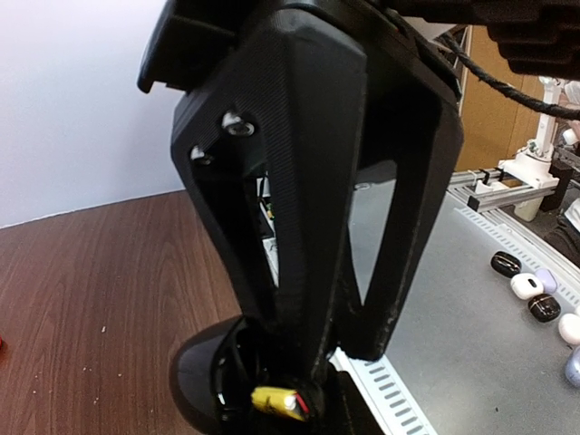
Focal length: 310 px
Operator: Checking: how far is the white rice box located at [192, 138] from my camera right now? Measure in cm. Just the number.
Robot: No white rice box visible
Operator: Where in the image do you see a black charging case, and how far from the camera (in cm)?
Robot: [204, 381], 6.7 cm
Operator: Need depth of the slotted rail located at [381, 385] from the camera. Measure in cm. Just the number.
Robot: 27.3
Operator: What depth would a depth sensor at the camera report for the surface at [113, 140]? Measure in cm. Just the number.
Robot: 58.2
